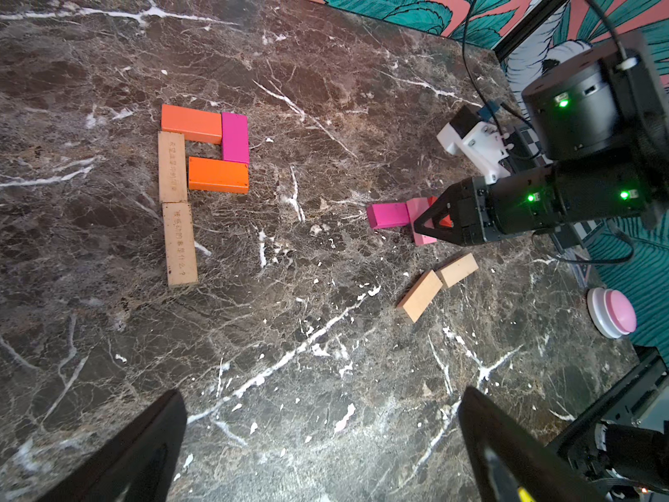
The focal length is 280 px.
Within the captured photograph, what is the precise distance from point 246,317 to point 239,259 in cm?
5.7

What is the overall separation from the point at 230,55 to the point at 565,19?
76.7cm

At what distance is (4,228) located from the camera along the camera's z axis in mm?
212

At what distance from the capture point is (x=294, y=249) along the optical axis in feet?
1.06

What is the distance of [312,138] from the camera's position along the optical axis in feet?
1.25

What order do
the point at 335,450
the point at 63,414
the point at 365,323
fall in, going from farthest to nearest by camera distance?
the point at 365,323 > the point at 335,450 > the point at 63,414

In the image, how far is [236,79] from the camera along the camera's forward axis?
0.35m

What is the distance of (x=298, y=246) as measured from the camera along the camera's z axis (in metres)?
0.33

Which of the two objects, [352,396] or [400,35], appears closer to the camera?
[352,396]

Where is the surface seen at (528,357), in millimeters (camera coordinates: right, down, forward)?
(292, 150, 447)

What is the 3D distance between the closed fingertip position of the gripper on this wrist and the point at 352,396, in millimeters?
232

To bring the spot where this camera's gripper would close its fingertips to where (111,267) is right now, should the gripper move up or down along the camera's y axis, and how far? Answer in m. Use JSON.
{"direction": "up", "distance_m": 0.035}

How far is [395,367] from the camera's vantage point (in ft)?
1.11

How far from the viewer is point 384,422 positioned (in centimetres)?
31.4

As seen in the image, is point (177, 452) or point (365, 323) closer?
point (177, 452)

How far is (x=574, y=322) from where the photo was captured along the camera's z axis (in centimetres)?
52.8

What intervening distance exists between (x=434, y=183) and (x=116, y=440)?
1.564 feet

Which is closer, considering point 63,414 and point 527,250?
point 63,414

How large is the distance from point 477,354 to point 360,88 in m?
0.41

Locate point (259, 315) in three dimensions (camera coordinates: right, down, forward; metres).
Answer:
(-0.077, 0.061, 0.285)

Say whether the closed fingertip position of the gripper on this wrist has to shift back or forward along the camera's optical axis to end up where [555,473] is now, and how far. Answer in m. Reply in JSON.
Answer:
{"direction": "back", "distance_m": 0.033}

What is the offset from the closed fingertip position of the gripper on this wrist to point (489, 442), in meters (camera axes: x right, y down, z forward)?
(0.049, 0.002, -0.014)

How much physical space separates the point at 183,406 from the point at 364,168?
364 mm

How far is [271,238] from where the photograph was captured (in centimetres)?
31.3

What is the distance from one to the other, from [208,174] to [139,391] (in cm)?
19.4

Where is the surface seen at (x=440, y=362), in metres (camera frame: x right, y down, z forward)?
(0.134, 0.133, 0.370)

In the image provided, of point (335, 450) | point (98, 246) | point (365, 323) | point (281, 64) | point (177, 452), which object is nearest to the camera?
point (177, 452)
